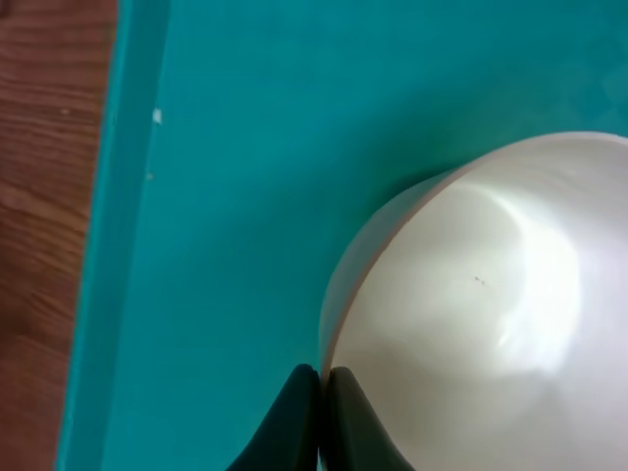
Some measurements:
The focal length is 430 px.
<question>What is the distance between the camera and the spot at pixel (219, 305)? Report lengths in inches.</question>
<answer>8.0 in</answer>
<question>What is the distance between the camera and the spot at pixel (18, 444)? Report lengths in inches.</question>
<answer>9.4 in</answer>
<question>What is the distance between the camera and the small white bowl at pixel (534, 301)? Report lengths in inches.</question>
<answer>5.5 in</answer>
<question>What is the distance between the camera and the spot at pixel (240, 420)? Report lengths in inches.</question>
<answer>8.2 in</answer>
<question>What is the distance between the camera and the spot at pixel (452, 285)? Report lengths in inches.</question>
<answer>5.6 in</answer>
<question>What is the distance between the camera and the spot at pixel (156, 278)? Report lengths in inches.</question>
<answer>8.3 in</answer>
